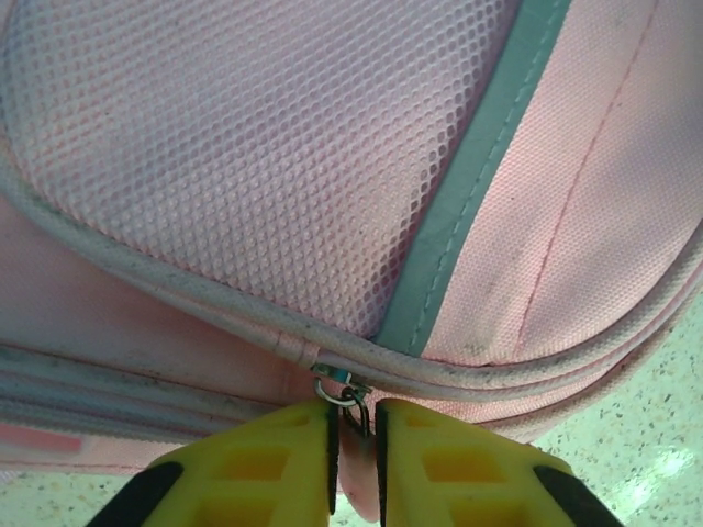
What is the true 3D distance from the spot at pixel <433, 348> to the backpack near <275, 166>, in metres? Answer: 0.046 metres
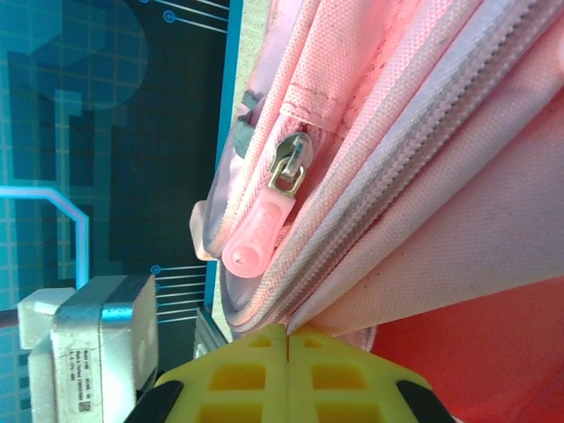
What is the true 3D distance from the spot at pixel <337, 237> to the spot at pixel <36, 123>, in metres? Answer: 0.576 metres
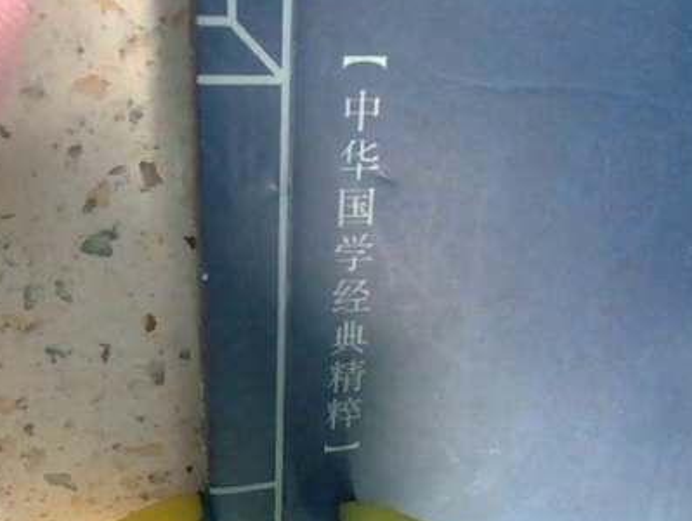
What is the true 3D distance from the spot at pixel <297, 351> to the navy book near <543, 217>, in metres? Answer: 0.034 metres
